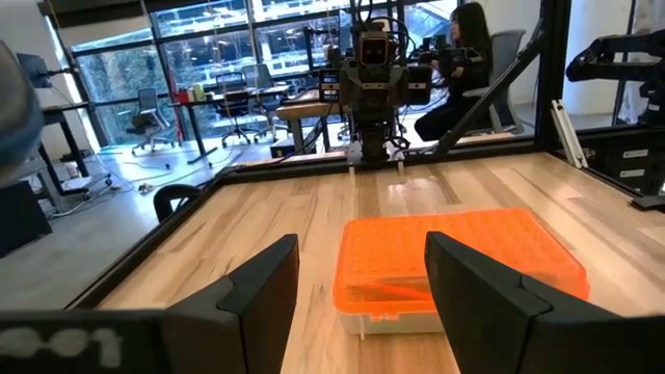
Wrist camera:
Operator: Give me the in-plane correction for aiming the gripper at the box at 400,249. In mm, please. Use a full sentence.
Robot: To face the box at 400,249 head-on, the hand should translate 52 mm to the right and 108 mm down.
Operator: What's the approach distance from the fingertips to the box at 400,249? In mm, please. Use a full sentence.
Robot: Depth-wise, along the approach, the box at 400,249 lies in front of the fingers by 187 mm.
